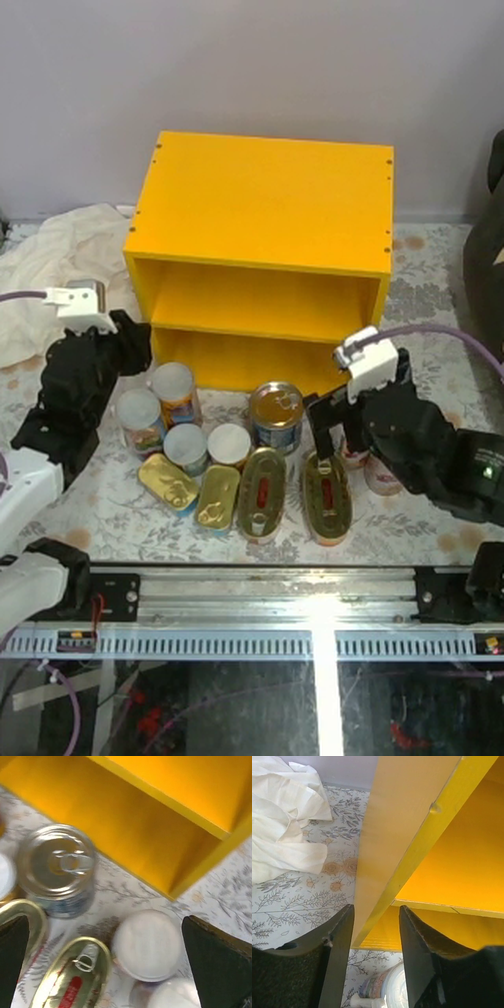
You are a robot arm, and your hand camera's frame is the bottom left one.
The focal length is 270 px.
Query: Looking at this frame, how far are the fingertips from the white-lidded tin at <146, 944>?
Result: Around 11.1 cm, I'd say.
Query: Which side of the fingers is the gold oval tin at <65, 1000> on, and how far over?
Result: Just about 4.7 cm to the left.
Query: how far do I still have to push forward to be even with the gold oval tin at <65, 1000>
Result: Around 1.8 cm forward.
